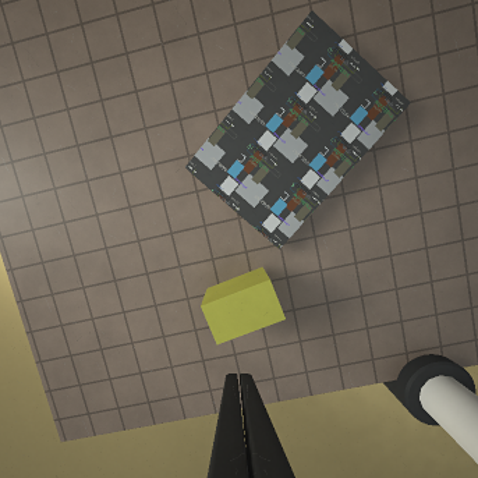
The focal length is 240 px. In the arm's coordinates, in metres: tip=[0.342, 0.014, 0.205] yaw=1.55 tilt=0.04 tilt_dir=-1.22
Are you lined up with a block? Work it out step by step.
Block: at (241, 305)
Going straight down, the gripper lands at: (236, 305)
Gap right in the image ≈ 0.006 m
Gap up in the image ≈ -0.001 m
Image right, in the arm's axes = (cos(yaw), sin(yaw)) = (cos(1.55), sin(1.55)) = (0.021, 1.000)
Image up, in the arm's axes = (-sin(yaw), cos(yaw)) = (-1.000, 0.021)
Move = gap right × image right + gap up × image up = 0.006 × (0.021, 1.000) + (-0.001) × (-1.000, 0.021) = (0.001, 0.006) m
Target = tip + move = (0.342, 0.014) + (0.001, 0.006) = (0.343, 0.020) m
Length of the move = √(0.001² + 0.006²) = 0.006 m
Lined up (within 0.02 m)? 0.006 < 0.02, so yes
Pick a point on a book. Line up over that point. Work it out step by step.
Book: at (297, 131)
Going straight down, the gripper lands at: (236, 305)
Gap right in the image ≈ 0.070 m
Gap up in the image ≈ 0.193 m
Image right, in the arm's axes = (cos(yaw), sin(yaw)) = (cos(1.55), sin(1.55)) = (0.021, 1.000)
Image up, in the arm's axes = (-sin(yaw), cos(yaw)) = (-1.000, 0.021)
Move = gap right × image right + gap up × image up = 0.070 × (0.021, 1.000) + 0.193 × (-1.000, 0.021) = (-0.192, 0.074) m
Target = tip + move = (0.342, 0.014) + (-0.192, 0.074) = (0.150, 0.088) m
Length of the move = √((-0.192)² + 0.074²) = 0.206 m
Already lined up (within 0.02 m)? 0.206 ≥ 0.02, so no
